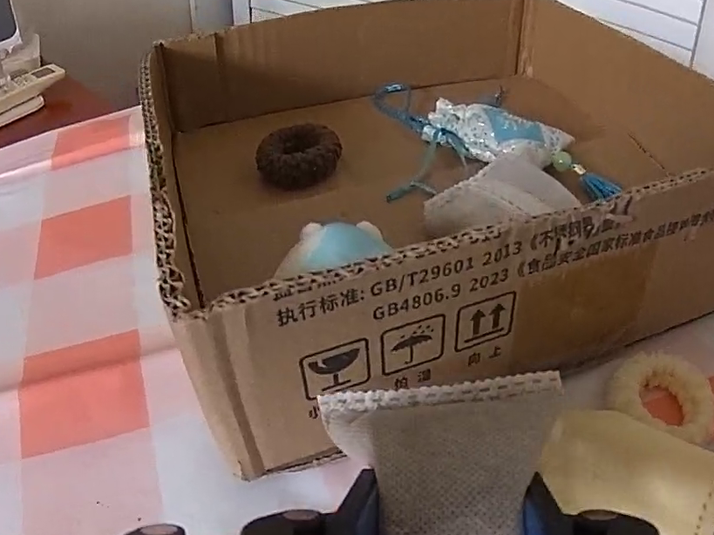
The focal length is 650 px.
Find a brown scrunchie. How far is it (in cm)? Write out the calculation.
Location: (298, 156)
Opposite edges: (255, 164), (342, 150)
Size in the image = √((342 − 255)² + (164 − 150)²) = 88 px
True size ≈ 4.4 cm
Depth = focal length × true size ÷ size in the image = 650 × 4.4 ÷ 88 = 32.5 cm
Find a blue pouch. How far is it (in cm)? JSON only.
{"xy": [494, 134], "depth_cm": 30.7}
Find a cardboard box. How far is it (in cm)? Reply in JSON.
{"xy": [547, 304], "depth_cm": 21.0}
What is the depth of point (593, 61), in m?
0.363
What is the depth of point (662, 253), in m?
0.220
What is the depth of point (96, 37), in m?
0.790
